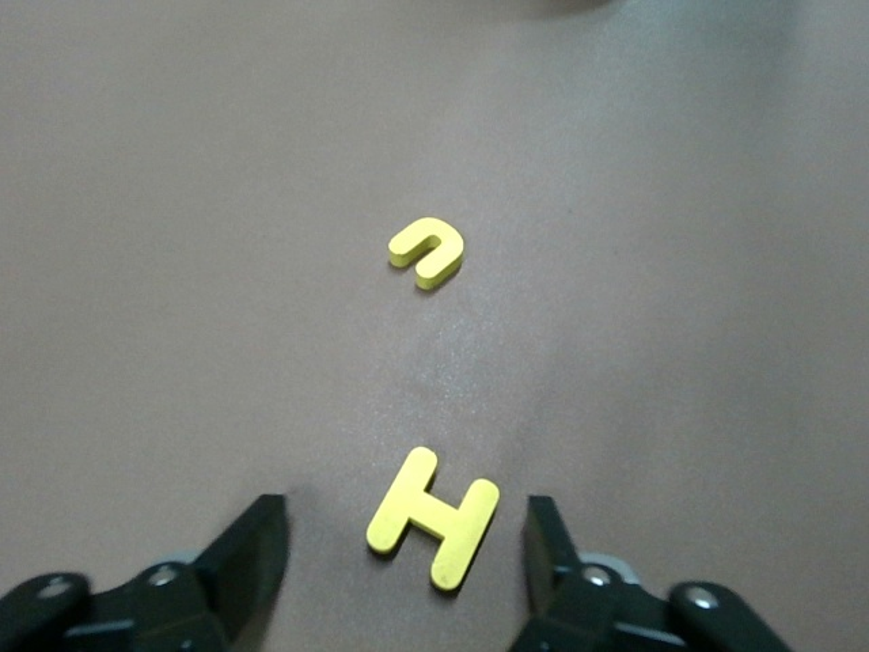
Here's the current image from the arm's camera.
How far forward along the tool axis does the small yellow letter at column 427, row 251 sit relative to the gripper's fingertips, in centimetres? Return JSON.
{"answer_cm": 4.9}
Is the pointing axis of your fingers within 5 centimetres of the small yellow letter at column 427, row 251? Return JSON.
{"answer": false}
